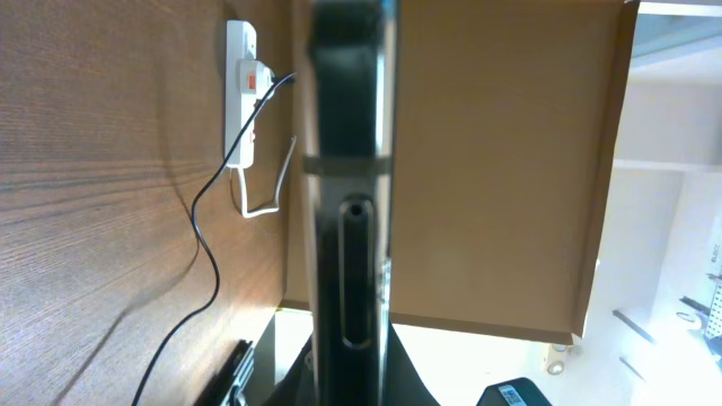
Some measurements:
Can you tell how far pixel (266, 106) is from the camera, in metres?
0.702
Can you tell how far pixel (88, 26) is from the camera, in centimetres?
27.1
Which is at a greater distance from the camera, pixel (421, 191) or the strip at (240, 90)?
pixel (421, 191)
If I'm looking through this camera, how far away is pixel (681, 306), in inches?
97.2
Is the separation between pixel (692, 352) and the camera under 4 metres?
Yes.
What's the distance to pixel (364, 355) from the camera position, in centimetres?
6.1
